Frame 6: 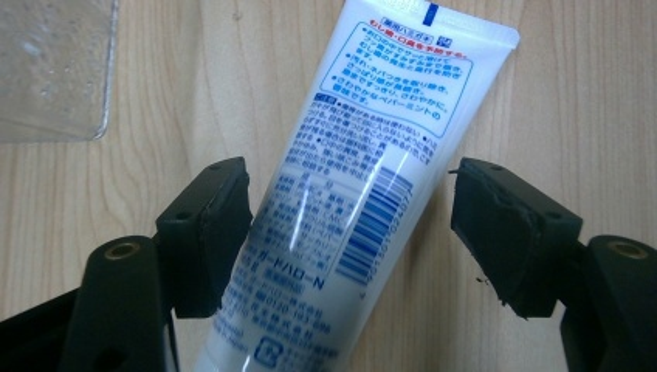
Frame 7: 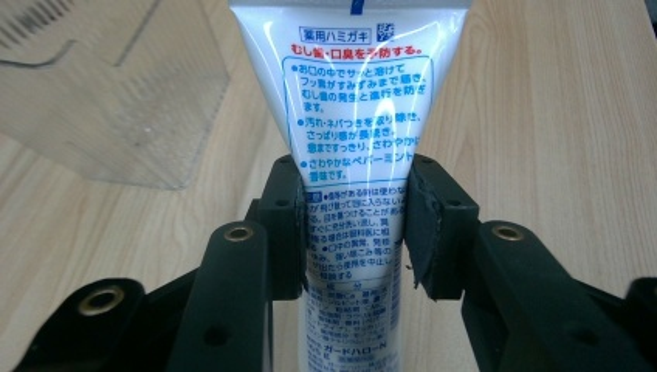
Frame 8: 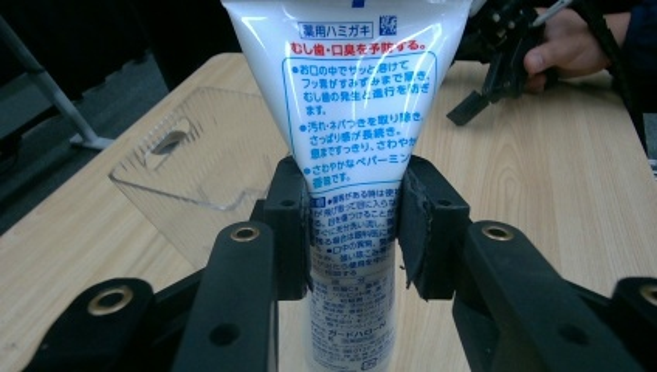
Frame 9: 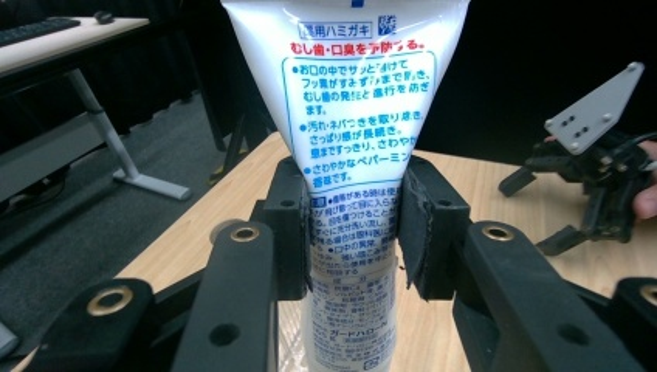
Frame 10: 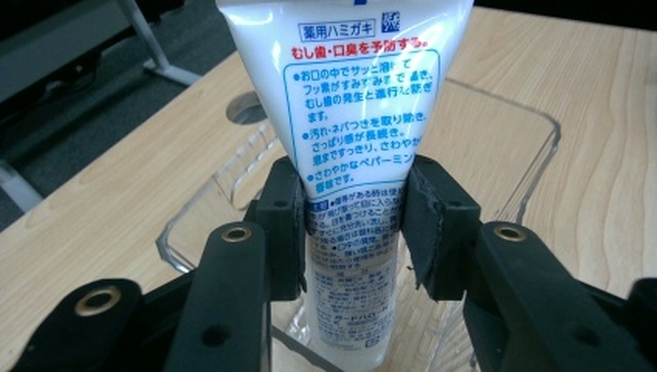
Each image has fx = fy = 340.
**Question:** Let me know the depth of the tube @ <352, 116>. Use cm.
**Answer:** 8.7 centimeters

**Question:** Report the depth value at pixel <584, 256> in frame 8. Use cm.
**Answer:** 25.8 centimeters

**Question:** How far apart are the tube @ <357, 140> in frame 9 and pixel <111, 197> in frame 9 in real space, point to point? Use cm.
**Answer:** 168.9 centimeters

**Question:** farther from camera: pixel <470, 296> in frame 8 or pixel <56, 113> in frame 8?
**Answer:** Pixel <56, 113> in frame 8

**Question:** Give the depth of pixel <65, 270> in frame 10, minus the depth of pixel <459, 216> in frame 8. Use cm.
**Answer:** 14.6 centimeters

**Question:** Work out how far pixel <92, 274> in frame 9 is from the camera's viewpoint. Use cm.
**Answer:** 115.3 centimeters

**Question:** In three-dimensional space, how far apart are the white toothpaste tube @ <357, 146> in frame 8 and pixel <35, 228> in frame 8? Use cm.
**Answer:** 40.9 centimeters

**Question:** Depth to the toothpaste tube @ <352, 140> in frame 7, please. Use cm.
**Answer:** 9.0 centimeters

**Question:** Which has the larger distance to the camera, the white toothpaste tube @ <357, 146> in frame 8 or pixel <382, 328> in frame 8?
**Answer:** Pixel <382, 328> in frame 8

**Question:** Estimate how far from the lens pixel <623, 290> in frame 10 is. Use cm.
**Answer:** 17.8 centimeters

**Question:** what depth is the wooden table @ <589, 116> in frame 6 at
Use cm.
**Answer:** 11.4 centimeters

